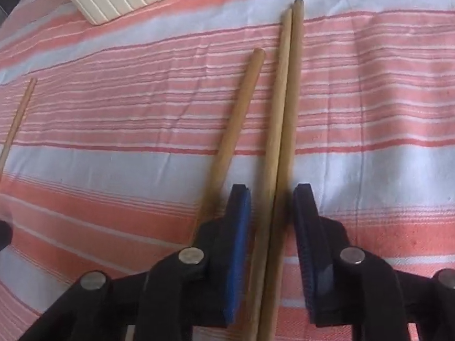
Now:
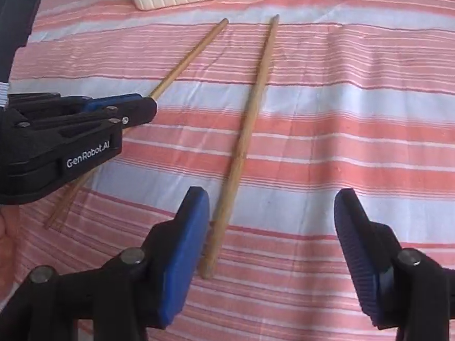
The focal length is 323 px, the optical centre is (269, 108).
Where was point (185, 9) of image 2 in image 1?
[144, 15]
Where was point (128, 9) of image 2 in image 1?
[82, 26]
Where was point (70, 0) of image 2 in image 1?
[22, 24]
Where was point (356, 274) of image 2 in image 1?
on the gripper
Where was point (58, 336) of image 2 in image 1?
on the gripper
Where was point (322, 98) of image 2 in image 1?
[366, 178]
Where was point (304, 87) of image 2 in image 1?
[333, 155]
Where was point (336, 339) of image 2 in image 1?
out of view
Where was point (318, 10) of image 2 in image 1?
out of view
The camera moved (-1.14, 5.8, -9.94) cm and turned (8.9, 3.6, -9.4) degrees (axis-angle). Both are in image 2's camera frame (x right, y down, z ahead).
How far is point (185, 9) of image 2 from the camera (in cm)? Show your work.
Same point in image 1: (144, 15)
Lens distortion: too large to triangulate
Depth: about 34.2 cm
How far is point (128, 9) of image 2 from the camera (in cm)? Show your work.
Same point in image 1: (82, 26)
Lens distortion: too large to triangulate
Depth: about 37.8 cm
